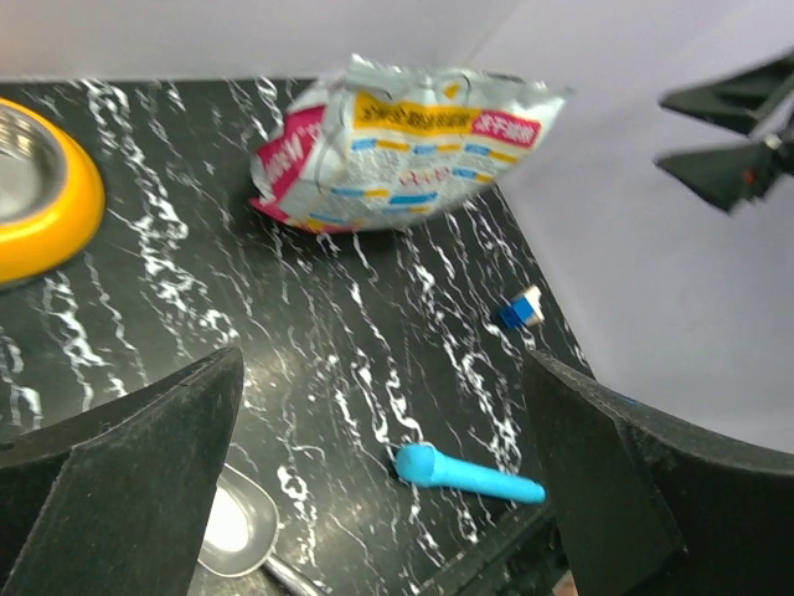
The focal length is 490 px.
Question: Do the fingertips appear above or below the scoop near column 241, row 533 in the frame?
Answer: Above

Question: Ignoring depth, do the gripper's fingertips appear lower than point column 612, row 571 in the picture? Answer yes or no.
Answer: No

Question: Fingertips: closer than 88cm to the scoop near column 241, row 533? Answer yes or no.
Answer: Yes

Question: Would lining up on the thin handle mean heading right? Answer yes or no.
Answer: No

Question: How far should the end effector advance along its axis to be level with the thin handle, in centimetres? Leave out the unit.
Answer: 1.3

